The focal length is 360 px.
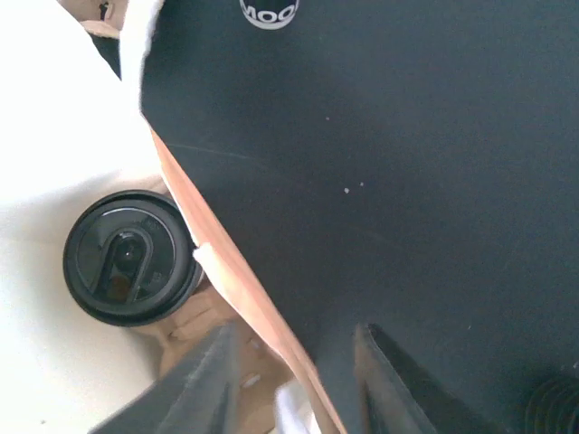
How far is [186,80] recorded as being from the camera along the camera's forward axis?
14.68 inches

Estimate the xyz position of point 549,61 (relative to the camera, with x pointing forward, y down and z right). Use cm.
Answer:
(39.9, -17.9, 30.0)

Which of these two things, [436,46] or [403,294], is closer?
[403,294]

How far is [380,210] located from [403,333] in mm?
123

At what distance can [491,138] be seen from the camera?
381 millimetres

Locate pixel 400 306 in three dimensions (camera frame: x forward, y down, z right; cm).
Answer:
(34.8, 8.7, 11.3)

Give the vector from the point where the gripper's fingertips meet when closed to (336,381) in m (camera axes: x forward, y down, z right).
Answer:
(0.239, 0.121, 0.046)

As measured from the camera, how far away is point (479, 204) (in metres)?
0.369

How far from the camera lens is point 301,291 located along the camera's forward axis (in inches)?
13.60

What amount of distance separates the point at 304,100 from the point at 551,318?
33.7 cm

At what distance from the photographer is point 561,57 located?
15.75 inches

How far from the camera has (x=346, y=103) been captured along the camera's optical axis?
378 mm

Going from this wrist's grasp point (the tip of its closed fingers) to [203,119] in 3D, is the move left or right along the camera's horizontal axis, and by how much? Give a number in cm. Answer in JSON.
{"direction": "left", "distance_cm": 8.9}

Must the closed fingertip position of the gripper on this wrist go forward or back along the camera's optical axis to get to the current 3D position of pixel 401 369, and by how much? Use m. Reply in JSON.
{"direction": "back", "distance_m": 0.030}

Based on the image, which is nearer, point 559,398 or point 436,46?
point 559,398

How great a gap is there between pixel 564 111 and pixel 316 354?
1.245 feet

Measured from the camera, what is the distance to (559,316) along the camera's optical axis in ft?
1.164

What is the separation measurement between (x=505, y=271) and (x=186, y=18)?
0.432 meters

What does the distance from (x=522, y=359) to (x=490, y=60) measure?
1.056 feet

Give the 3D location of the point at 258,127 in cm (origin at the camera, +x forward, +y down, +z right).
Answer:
(36.9, -9.5, -2.9)

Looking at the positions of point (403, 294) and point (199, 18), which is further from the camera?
point (199, 18)

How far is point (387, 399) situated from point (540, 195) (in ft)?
1.319

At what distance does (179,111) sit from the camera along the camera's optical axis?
0.367 metres

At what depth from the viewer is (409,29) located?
395 millimetres

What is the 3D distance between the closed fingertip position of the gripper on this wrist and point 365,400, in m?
0.022
